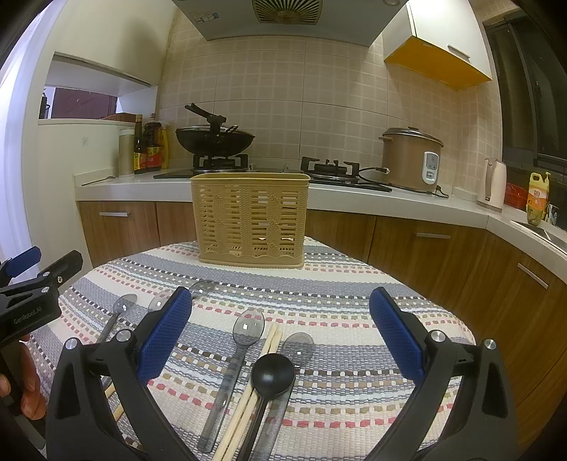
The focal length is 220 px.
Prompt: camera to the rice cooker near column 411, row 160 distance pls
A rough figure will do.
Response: about 70 cm

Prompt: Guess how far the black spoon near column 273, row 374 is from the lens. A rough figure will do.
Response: about 15 cm

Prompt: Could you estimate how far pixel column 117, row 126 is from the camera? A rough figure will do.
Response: about 68 cm

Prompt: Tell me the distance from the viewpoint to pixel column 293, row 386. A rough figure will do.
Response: about 16 cm

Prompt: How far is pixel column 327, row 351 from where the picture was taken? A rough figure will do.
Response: about 20 cm

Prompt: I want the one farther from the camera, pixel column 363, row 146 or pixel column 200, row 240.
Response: pixel column 363, row 146

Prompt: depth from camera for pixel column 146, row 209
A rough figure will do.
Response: about 54 cm

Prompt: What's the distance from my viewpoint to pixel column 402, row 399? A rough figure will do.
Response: about 13 cm

